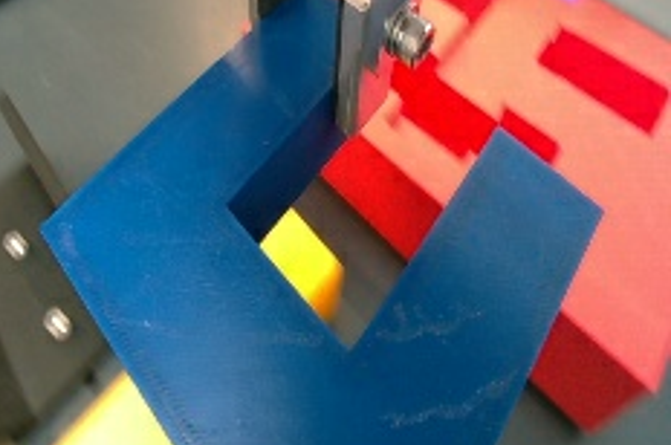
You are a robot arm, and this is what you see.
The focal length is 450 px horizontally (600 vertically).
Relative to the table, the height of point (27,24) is 0.00 meters.
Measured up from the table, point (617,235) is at 0.05 meters.
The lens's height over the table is 0.23 meters.
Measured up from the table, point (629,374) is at 0.05 meters.
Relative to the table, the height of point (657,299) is 0.05 meters.
